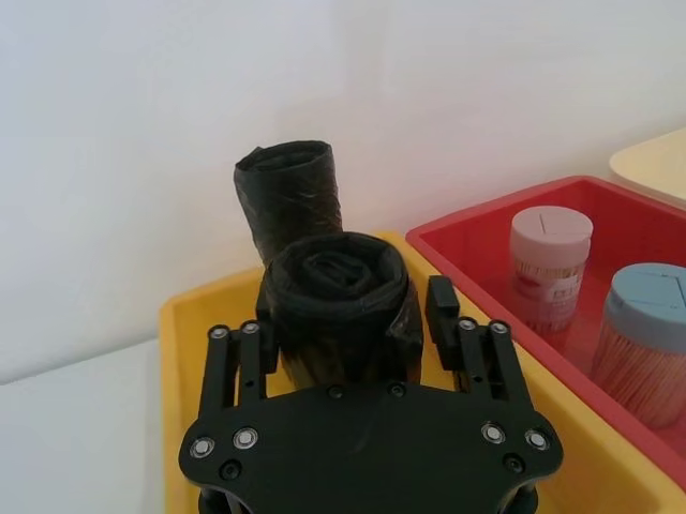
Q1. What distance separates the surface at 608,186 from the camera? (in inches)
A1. 14.1 inches

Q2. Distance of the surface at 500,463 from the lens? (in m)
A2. 0.097 meters

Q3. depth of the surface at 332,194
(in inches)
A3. 8.0 inches

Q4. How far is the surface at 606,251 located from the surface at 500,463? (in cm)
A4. 34.5 centimeters

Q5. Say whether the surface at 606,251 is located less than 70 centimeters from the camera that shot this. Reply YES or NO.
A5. YES

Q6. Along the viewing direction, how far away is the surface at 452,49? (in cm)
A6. 32.5 centimeters

